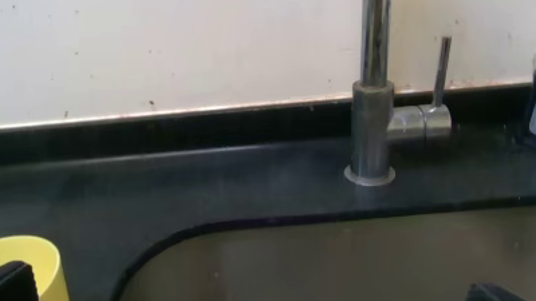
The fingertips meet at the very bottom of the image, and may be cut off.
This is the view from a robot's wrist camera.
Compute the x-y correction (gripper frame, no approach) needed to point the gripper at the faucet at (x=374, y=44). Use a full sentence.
In the gripper's frame, pointing the fingers straight at the faucet at (x=374, y=44) calls for a shift of 101 mm to the right and 27 mm down.

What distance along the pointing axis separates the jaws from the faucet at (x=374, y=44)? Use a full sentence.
The approach depth from the fingertips to the faucet at (x=374, y=44) is about 299 mm.

